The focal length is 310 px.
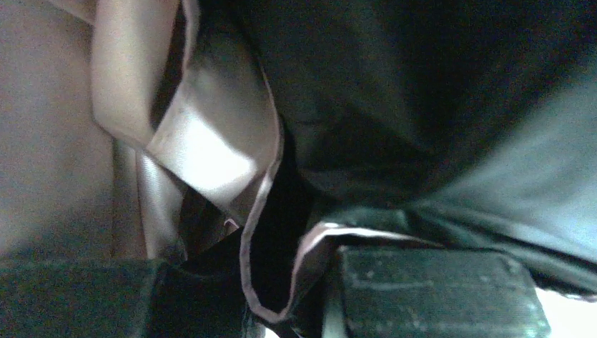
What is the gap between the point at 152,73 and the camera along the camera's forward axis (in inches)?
3.27

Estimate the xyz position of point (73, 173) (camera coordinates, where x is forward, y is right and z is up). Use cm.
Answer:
(8.1, -5.8, -0.1)

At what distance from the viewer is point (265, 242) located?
3.19 inches

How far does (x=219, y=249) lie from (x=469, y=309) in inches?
2.71

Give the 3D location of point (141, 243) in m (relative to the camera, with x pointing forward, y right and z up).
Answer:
(0.099, -0.050, -0.024)

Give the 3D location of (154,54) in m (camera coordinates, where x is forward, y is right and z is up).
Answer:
(0.082, -0.038, 0.030)

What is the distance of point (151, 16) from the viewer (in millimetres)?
79

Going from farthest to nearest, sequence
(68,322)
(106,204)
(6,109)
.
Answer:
(106,204)
(6,109)
(68,322)

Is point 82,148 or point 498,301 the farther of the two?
point 82,148

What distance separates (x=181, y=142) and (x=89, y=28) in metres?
0.036

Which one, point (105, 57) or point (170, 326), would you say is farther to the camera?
point (105, 57)

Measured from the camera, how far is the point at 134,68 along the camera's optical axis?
81 mm

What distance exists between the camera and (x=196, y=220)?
0.113 metres

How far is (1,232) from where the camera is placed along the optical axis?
6.8 centimetres

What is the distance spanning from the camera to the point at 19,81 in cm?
6.8

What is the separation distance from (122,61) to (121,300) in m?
0.069

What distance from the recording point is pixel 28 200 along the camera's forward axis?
72mm

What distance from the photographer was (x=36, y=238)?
73 millimetres

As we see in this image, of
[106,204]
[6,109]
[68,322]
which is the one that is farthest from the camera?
[106,204]

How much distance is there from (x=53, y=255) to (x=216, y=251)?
0.127ft

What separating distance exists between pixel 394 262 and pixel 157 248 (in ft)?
0.301
